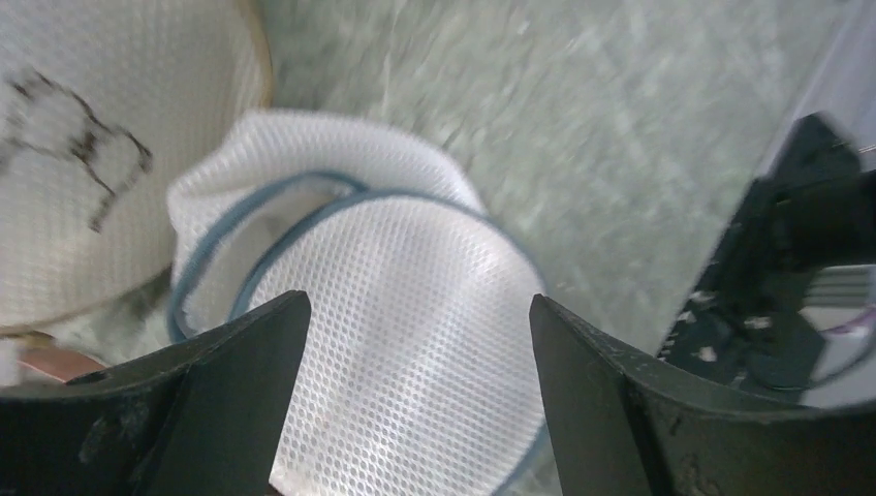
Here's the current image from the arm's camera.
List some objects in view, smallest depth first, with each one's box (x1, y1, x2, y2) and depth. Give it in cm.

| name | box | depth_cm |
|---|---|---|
| beige fabric | [0, 0, 271, 332] | 15.5 |
| brown wooden handle | [19, 347, 105, 383] | 20.0 |

